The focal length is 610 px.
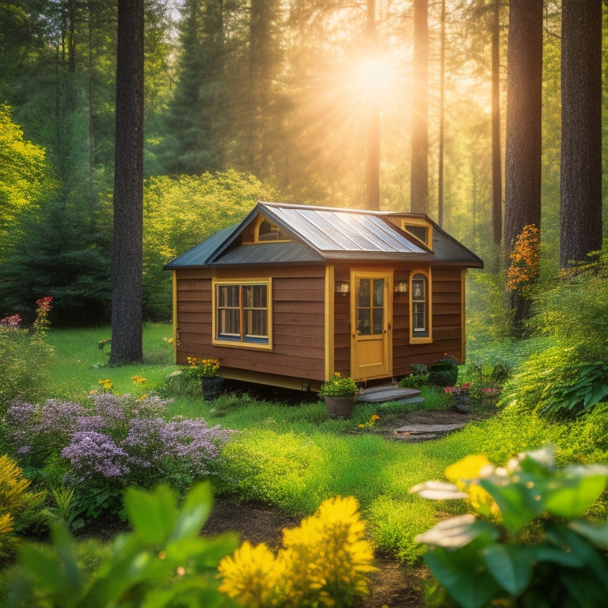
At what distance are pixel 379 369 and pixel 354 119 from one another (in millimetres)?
24378

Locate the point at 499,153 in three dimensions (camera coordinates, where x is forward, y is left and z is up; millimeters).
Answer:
(26469, -8535, 6596)

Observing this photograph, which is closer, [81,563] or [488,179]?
[81,563]

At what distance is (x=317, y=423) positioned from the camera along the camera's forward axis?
31.0ft

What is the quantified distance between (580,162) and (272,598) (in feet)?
34.7

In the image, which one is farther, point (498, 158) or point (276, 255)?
point (498, 158)

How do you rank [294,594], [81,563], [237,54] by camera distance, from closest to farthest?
1. [294,594]
2. [81,563]
3. [237,54]

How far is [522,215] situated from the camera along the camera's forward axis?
13.0 m

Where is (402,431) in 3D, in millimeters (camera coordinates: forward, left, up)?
(8305, -1352, -1754)

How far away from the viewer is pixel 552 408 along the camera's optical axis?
6453mm

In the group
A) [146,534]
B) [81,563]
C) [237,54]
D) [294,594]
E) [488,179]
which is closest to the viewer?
[146,534]

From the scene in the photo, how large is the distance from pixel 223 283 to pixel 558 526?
11.5m

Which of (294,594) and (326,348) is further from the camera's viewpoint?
(326,348)

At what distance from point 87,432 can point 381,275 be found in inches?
266

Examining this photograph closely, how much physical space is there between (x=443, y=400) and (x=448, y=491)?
366 inches

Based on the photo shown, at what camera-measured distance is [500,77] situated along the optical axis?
27141mm

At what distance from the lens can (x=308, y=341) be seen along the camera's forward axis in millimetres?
10555

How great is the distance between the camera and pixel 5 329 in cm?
933

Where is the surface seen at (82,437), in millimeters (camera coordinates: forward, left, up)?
(5492, 2008, -1211)

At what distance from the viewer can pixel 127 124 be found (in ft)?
49.4

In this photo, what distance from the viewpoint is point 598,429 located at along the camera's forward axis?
5.41 meters

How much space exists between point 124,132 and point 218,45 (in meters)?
19.6

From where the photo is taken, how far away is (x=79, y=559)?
356 centimetres
